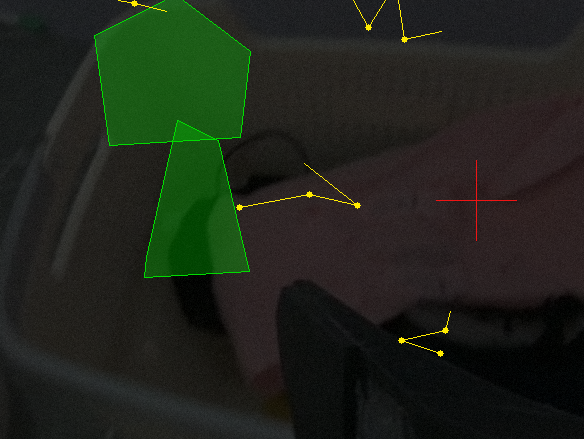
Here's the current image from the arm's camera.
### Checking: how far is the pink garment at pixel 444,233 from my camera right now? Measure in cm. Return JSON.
{"answer_cm": 50.3}

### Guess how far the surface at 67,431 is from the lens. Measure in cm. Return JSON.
{"answer_cm": 51.6}

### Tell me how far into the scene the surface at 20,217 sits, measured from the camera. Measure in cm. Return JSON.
{"answer_cm": 38.2}

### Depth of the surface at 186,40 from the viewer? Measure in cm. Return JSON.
{"answer_cm": 48.5}

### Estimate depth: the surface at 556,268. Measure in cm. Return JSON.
{"answer_cm": 48.9}

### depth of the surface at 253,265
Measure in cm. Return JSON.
{"answer_cm": 49.4}

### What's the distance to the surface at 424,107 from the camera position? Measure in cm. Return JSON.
{"answer_cm": 51.4}

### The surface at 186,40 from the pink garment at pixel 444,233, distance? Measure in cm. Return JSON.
{"answer_cm": 21.2}

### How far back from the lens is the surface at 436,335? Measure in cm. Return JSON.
{"answer_cm": 46.5}

